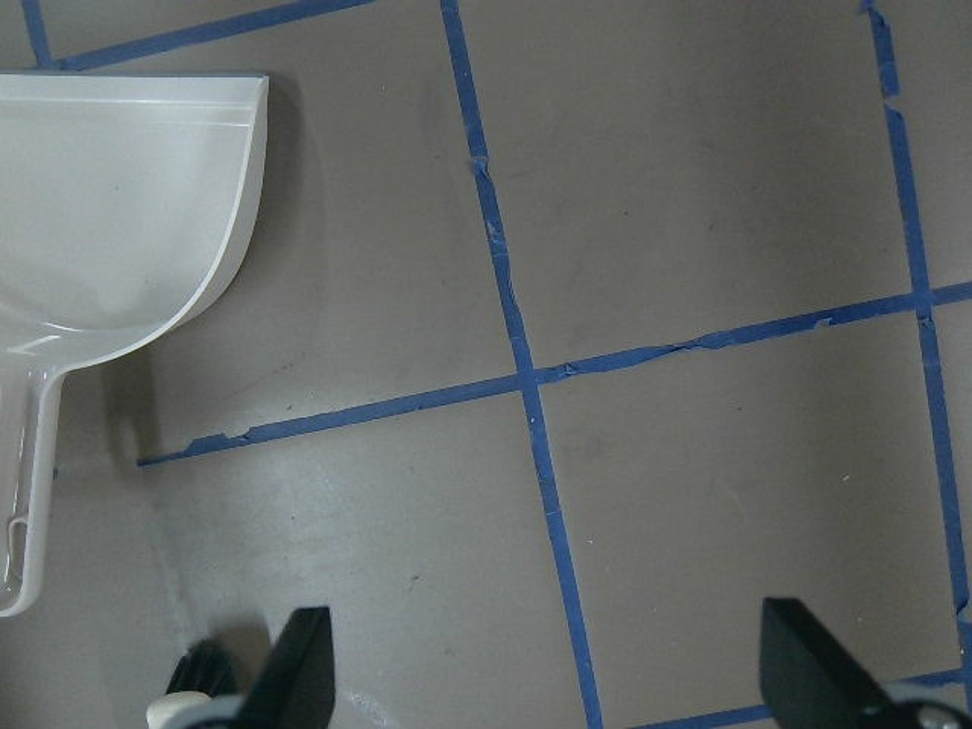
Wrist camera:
Input: What is the projected distance from the fingertips to the handle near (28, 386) along the approach direction?
Output: roughly 225 mm
Input: In the approach direction, what's the distance between the fingertips and the dustpan?
Output: roughly 279 mm
Input: How big is the sideways gap from the hand to the dustpan, and which way?
Output: left: 226 mm
Input: In the photo, does the handle appear to the left of the hand? (yes/no)
Output: yes
